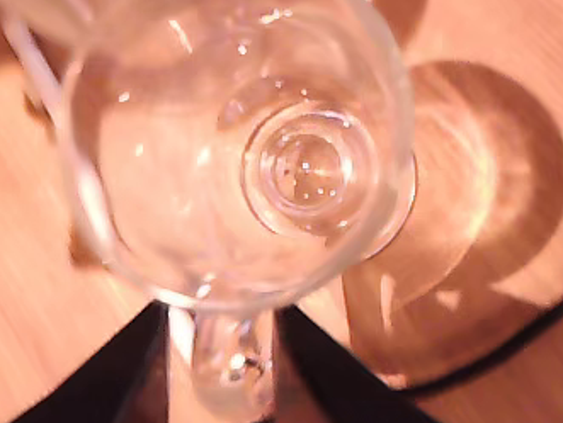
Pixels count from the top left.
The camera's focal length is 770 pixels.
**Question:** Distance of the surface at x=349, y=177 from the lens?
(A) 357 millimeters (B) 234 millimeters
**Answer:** B

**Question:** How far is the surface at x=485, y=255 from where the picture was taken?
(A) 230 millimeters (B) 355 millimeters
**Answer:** A

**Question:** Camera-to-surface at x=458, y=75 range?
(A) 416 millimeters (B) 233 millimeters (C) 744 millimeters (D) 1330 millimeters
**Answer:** B

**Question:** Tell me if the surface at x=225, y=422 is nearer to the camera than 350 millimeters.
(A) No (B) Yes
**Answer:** B

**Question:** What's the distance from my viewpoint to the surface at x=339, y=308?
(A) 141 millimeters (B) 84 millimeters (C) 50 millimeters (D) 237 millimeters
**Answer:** D

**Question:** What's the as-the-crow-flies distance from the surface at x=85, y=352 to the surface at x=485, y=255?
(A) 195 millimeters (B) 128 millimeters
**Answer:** B

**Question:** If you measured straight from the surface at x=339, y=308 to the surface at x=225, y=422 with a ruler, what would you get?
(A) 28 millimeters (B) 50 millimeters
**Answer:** B

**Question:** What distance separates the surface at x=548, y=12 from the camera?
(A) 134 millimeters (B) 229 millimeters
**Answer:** B

